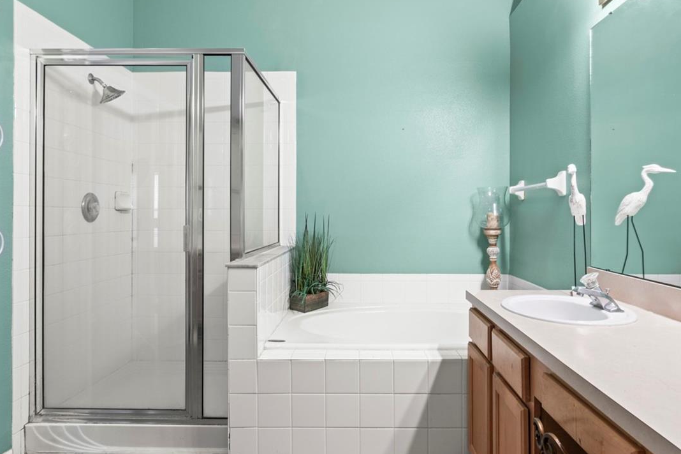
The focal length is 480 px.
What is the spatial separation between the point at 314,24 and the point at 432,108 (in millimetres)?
911

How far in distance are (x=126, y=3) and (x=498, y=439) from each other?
10.4 ft

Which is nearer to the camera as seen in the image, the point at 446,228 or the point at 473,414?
the point at 473,414

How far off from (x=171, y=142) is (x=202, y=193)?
0.95 ft

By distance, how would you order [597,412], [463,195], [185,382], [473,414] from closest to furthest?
[597,412] < [473,414] < [185,382] < [463,195]

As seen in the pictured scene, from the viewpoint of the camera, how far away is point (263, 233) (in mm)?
2691

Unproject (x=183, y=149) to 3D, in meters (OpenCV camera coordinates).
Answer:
(-0.72, -0.36, 2.26)

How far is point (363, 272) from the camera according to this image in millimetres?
3070

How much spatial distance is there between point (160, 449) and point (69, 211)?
116 centimetres

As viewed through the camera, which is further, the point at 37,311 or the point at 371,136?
the point at 371,136

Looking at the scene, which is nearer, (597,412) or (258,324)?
(597,412)

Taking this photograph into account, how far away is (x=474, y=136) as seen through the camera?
2.98 metres

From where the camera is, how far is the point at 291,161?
3043mm

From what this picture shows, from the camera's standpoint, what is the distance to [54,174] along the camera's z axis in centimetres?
228

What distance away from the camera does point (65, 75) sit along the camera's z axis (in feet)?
7.43

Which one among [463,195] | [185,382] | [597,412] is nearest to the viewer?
[597,412]

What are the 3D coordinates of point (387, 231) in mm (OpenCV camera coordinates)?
(301, 25, 3052)

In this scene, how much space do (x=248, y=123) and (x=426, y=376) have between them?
1.44 m

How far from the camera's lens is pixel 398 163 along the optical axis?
119 inches

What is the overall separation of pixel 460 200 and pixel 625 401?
89.2 inches

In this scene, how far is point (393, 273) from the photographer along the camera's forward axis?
3.06 meters

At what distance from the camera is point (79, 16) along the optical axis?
257cm

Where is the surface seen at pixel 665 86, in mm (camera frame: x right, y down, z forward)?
(1024, -442, 1465)
